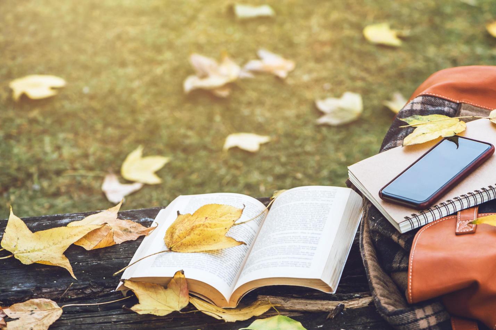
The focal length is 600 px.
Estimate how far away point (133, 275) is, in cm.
58.2
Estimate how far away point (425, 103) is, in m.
0.690
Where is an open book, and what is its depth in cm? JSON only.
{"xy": [266, 250], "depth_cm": 58.4}
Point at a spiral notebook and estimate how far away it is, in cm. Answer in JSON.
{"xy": [468, 188], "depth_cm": 56.6}
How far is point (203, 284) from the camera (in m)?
0.570
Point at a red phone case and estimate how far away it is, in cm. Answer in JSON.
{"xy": [447, 184], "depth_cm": 56.1}
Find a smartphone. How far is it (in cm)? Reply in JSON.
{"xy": [437, 172], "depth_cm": 57.6}
